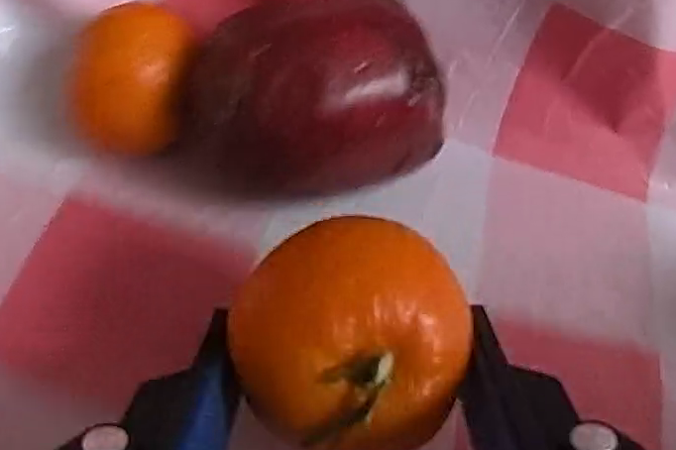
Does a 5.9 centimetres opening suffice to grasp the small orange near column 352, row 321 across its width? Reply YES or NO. YES
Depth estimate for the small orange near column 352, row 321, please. 9.0 centimetres
